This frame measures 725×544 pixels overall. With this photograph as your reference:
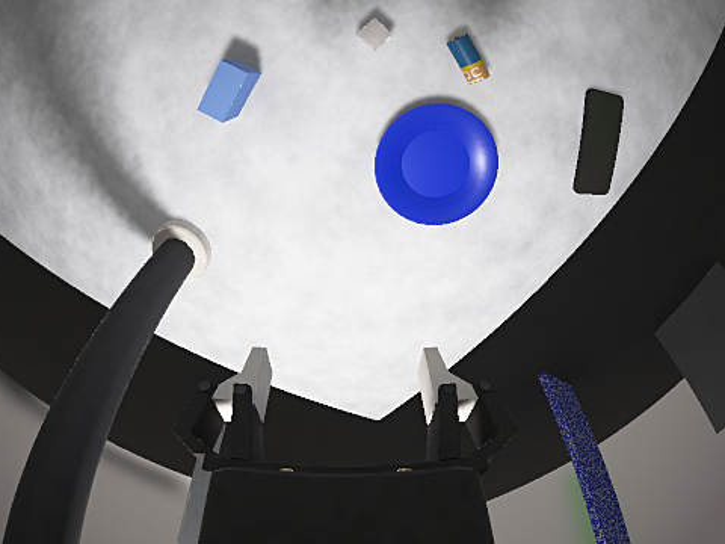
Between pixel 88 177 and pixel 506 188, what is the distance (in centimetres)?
57.6

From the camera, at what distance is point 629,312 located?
1.507 meters

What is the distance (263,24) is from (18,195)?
20.93 inches

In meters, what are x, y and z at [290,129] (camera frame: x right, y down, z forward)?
(-0.078, -0.156, 0.317)

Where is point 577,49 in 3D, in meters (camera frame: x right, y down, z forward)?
(0.259, -0.264, 0.251)

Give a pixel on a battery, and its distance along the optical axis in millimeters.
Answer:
(468, 59), 254 millimeters

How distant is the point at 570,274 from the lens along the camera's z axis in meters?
1.318

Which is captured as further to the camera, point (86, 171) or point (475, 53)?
point (86, 171)

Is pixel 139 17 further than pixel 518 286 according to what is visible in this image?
No

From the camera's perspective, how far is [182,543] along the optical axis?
36.67 inches

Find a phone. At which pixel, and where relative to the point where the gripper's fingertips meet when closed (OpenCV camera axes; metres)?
[598, 142], offset (0.317, -0.207, 0.176)

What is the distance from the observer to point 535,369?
5.721ft

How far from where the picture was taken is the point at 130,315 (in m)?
0.250

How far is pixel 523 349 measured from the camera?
161.8 centimetres

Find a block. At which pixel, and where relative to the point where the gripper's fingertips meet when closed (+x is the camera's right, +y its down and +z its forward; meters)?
(228,89), offset (-0.117, -0.211, 0.111)

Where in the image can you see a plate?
(435, 163)

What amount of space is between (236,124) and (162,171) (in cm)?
12.0

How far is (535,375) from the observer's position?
1.784 meters

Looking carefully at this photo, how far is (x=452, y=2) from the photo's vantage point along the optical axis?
23.6 centimetres

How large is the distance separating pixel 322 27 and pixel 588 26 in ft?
1.041

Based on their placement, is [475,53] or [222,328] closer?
[475,53]
